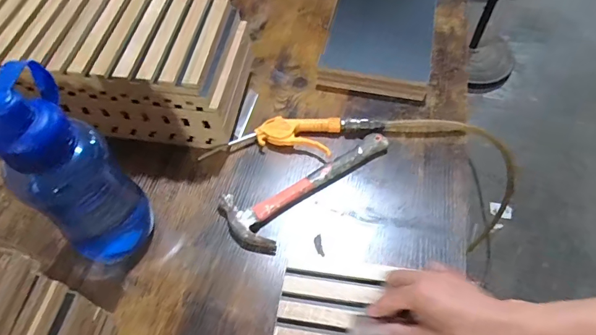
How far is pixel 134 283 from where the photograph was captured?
0.533 m

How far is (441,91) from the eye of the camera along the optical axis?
0.708 m

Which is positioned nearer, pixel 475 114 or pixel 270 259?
pixel 270 259

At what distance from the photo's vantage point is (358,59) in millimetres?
1131

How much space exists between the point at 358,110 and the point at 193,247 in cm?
34.3

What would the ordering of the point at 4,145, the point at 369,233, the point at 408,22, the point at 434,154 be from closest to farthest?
1. the point at 4,145
2. the point at 369,233
3. the point at 434,154
4. the point at 408,22

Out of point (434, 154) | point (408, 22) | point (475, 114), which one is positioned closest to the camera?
point (434, 154)

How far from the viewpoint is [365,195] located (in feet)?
1.954

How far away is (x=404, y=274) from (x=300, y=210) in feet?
0.600

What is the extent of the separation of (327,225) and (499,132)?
1493 mm

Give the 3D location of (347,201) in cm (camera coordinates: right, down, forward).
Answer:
(7.2, 4.9, 59.0)

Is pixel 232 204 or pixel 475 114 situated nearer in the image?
pixel 232 204

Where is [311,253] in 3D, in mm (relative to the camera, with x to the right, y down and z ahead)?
(18, 115, 550)

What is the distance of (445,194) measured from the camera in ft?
1.985

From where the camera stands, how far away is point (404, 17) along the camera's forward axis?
40.29 inches

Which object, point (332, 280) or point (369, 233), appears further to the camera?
point (369, 233)

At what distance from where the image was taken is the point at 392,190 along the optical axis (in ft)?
1.972

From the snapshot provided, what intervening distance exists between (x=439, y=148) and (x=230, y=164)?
0.329 metres

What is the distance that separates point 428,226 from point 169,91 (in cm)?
39.8

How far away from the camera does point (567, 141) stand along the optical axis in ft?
5.807

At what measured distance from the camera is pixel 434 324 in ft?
1.357

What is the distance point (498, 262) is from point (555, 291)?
196mm

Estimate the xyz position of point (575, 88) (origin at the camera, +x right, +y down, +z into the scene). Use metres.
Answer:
(1.306, -0.371, 1.929)
